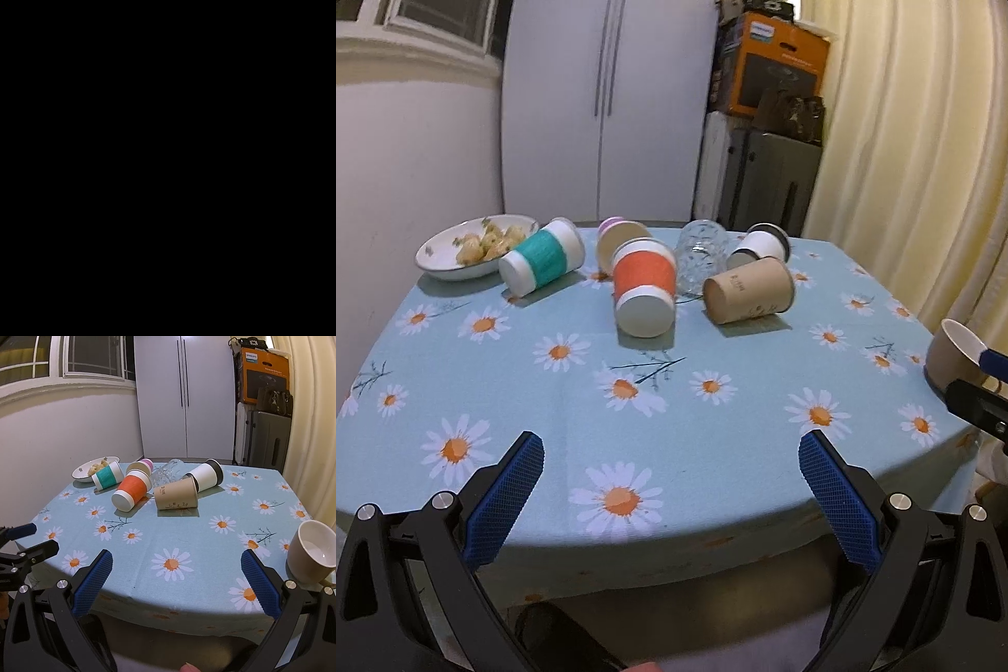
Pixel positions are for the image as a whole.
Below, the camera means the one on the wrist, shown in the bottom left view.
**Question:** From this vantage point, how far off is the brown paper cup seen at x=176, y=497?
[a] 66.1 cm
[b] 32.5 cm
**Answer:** b

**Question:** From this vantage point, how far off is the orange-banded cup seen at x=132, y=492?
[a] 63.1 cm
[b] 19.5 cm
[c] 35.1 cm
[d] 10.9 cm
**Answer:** c

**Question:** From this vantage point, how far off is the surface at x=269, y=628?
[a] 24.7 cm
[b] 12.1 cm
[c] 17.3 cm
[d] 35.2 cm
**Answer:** c

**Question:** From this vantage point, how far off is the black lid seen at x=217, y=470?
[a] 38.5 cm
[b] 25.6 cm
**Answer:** a

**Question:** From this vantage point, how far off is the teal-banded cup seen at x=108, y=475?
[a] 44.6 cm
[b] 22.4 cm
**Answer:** a

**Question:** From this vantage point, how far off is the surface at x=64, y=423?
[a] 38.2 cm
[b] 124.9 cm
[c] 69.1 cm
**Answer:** c

